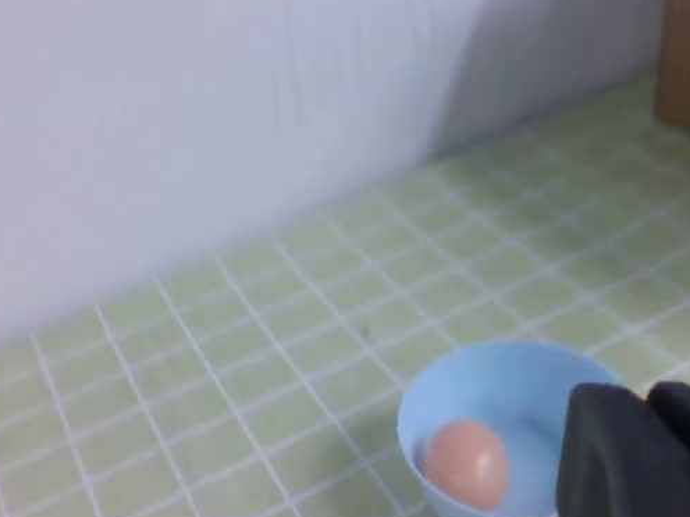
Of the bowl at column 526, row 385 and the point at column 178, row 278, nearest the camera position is the bowl at column 526, row 385.
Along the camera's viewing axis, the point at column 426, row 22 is 67 cm out.
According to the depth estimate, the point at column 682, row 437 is 10 cm from the camera.
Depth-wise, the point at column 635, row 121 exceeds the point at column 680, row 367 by 25 cm.
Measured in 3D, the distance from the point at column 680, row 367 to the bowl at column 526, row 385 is 10 cm.
